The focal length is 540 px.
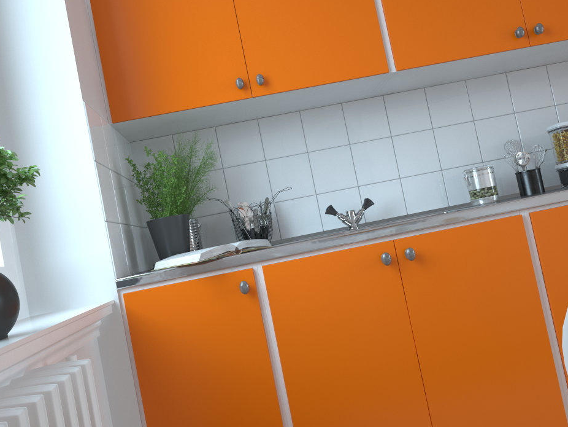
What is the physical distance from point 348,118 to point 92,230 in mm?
1239

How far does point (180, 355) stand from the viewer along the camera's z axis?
1616 millimetres

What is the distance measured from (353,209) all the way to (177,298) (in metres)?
1.00

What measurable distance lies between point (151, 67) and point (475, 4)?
1.23 meters

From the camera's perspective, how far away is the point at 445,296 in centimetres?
168

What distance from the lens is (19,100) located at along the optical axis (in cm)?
162

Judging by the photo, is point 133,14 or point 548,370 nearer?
point 548,370

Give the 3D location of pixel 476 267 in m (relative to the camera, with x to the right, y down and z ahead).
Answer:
(0.59, 0.17, 1.70)

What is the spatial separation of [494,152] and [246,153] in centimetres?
109

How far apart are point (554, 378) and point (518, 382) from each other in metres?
0.11

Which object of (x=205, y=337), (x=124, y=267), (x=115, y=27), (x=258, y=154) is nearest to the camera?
(x=205, y=337)

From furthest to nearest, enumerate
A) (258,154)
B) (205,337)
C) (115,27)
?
(258,154), (115,27), (205,337)

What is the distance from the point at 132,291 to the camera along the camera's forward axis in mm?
1627

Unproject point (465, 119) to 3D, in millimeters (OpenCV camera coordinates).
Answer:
(796, -413, 2419)

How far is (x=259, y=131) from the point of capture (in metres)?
2.35

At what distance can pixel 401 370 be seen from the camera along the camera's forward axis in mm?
1663

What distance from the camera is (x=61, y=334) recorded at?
1.16m

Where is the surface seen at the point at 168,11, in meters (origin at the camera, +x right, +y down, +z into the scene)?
(-0.42, -0.74, 1.99)

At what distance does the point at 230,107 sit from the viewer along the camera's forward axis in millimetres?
2076

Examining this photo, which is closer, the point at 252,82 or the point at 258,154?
the point at 252,82

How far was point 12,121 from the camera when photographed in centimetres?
162

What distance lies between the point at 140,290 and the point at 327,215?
98cm

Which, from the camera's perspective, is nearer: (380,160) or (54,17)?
(54,17)
